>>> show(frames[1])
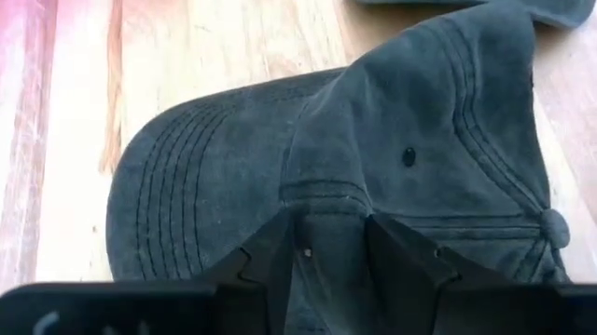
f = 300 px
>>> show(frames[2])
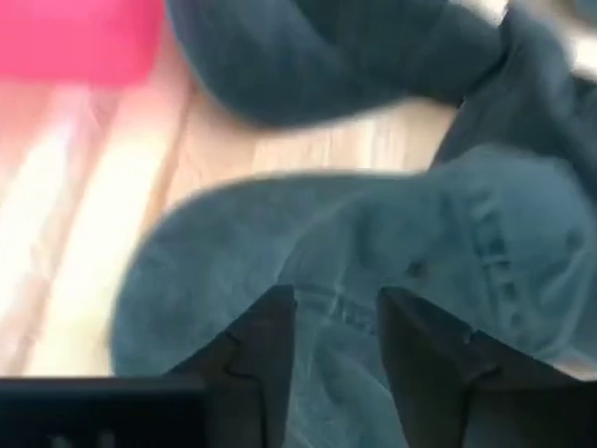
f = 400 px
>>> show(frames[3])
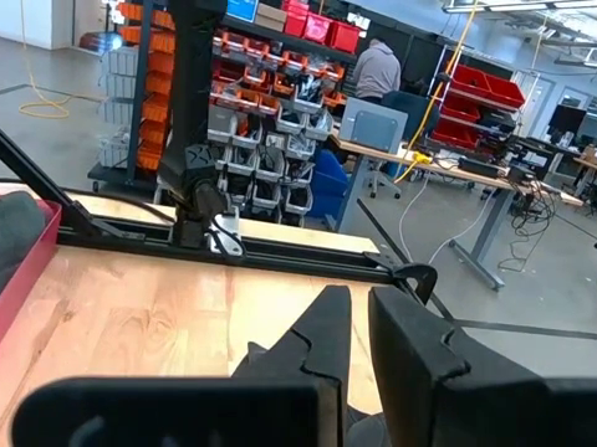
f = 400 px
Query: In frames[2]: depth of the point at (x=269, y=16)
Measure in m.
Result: 0.244 metres.
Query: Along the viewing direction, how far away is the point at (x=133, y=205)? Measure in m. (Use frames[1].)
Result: 0.124 metres.
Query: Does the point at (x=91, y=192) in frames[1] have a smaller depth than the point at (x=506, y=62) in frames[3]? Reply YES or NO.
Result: YES.
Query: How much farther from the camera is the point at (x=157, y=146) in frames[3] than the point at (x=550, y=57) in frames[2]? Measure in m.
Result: 2.356 metres.
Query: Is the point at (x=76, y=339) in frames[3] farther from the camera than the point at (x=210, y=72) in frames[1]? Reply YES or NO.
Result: YES.
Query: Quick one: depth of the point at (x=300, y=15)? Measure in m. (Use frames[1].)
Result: 0.188 metres.
